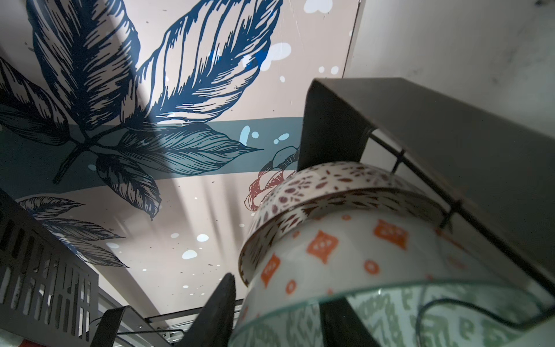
The dark-patterned white bowl at (x=315, y=180) is the target; the vertical direction the grey-green bowl at (x=390, y=318) needs to travel in the image is up.
Horizontally, the gripper falls on this side of the grey-green bowl at (x=390, y=318) in the photo: left
toward the orange-diamond bowl at (x=345, y=249), the camera-relative depth direction for the grey-green bowl at (x=390, y=318): closer
the depth move for the orange-diamond bowl at (x=345, y=249) to reach the dark-patterned white bowl at (x=315, y=180), relative to the camera, is farther
Horizontal direction the orange-diamond bowl at (x=345, y=249) must be moved in the image to align with the gripper: left.
The correct sideways move for the gripper to line up with the dark-patterned white bowl at (x=315, y=180) is to the right.
